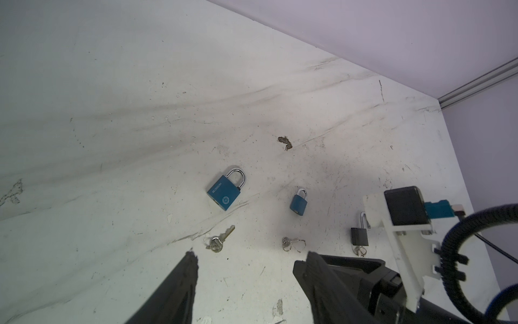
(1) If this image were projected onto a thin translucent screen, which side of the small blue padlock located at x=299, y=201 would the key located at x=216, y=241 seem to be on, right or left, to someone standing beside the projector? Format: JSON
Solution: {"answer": "left"}
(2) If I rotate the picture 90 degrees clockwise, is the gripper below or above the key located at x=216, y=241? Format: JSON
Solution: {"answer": "below"}
